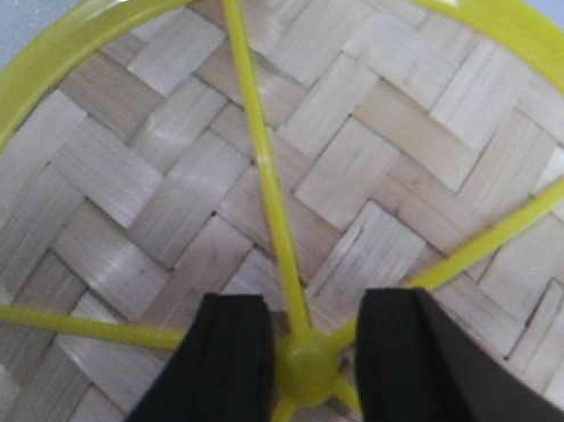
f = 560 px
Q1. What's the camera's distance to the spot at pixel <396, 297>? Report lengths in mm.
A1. Around 109 mm.

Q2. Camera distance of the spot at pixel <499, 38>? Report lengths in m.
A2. The camera is 0.147 m from the spot at pixel <499, 38>.

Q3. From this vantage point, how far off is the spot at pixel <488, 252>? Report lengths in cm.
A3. The camera is 13.6 cm from the spot at pixel <488, 252>.

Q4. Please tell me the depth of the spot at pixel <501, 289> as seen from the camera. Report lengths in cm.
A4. Maybe 13.7 cm.

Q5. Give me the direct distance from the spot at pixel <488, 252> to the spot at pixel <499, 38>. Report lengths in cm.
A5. It's about 5.8 cm.

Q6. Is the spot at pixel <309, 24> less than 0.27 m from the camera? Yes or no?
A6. Yes

